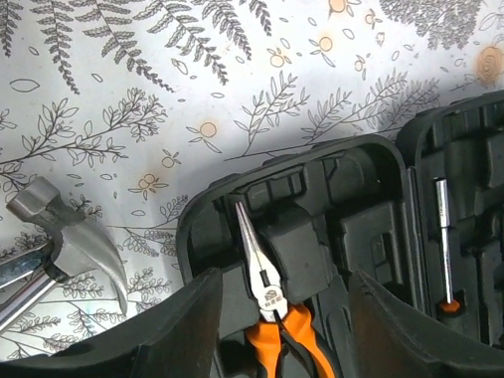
Splitting the photo down the middle, which half would be wrong to throw away if the screwdriver @ [448, 306] is needed, right or left? right
If a banner gradually covered the image from the top down, which of the pliers @ [281, 316] or the hammer @ [83, 248] would be hidden first? the hammer
Which side of the frame, right or left, would you cut away to lose the hammer @ [83, 248] while keeping the screwdriver @ [448, 306]? left
Cropping away the half of the image with the part of the case @ [338, 208], which half would be kept, left or right? left
Suppose the frame gets spun around a half turn. Would the hammer @ [83, 248] then be to the left or right of the pliers @ [281, 316]? right
